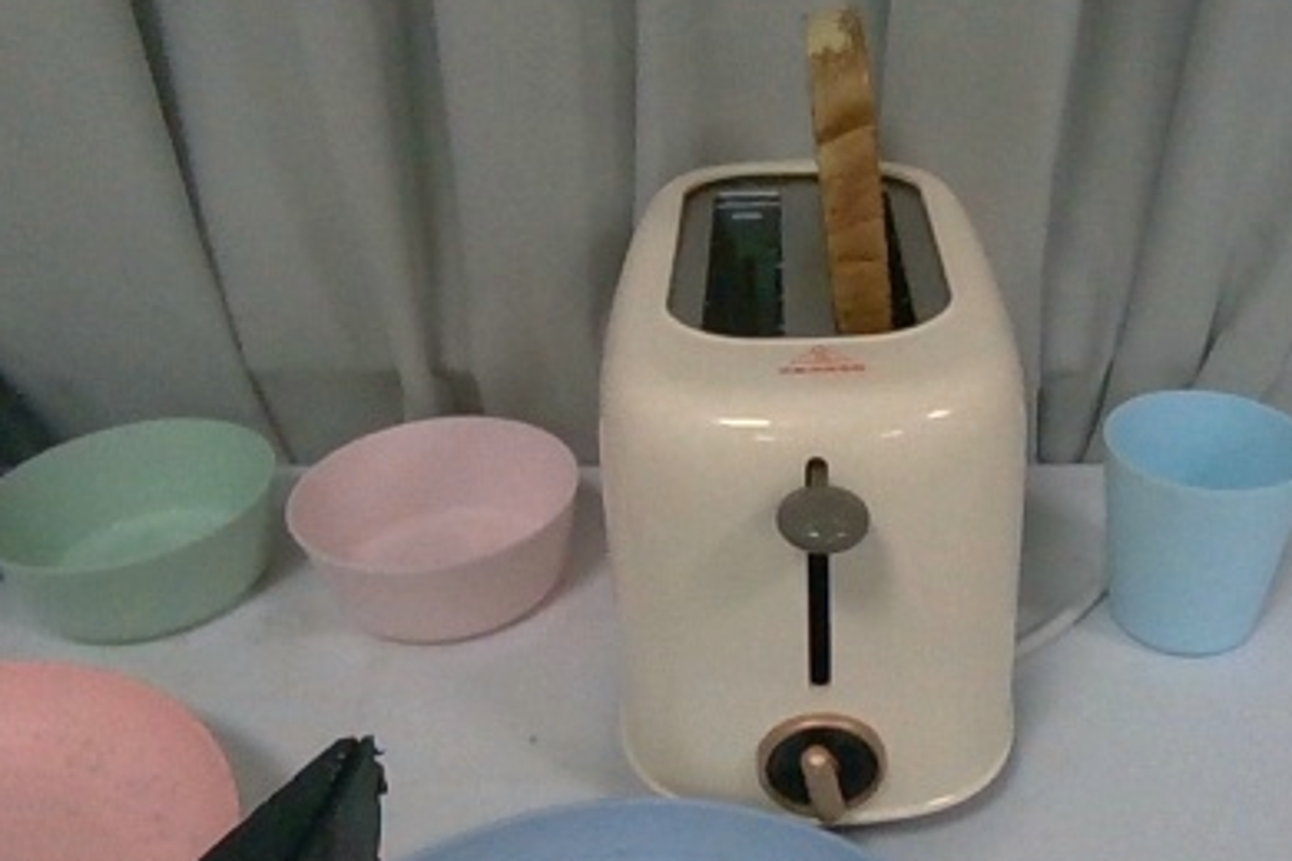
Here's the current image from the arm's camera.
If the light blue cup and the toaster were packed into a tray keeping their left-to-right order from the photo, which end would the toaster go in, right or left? Left
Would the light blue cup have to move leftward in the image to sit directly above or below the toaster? Yes
